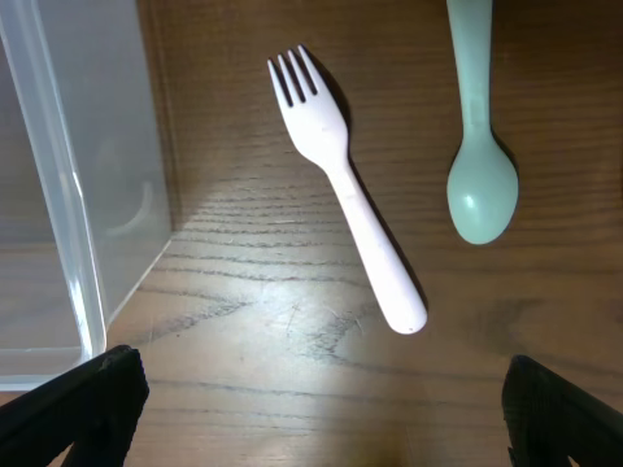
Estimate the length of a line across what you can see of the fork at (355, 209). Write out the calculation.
Physical span ≈ 15.5 cm
Edges: (284, 57), (412, 332)
Span in the image = √((412 - 284)² + (332 - 57)²) = 303 px
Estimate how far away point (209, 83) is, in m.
0.198
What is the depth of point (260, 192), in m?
0.215
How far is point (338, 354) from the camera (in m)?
0.247
